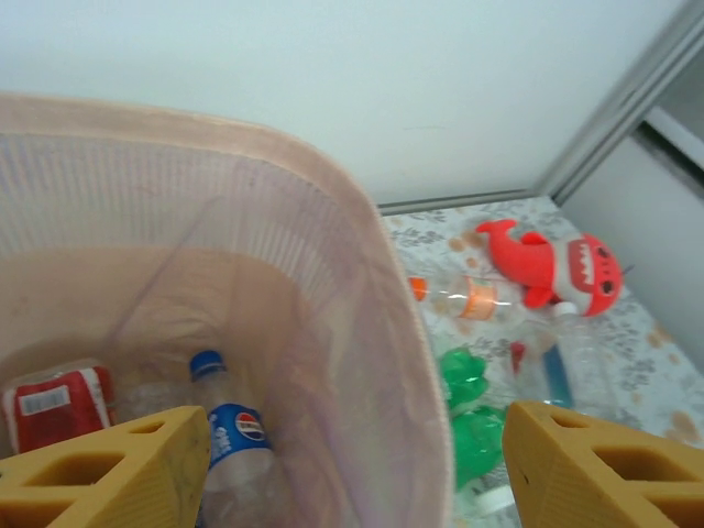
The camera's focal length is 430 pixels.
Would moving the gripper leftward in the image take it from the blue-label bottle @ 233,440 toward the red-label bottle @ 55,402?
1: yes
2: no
1
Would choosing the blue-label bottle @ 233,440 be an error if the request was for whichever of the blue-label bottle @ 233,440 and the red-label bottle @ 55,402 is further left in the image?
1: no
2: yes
2
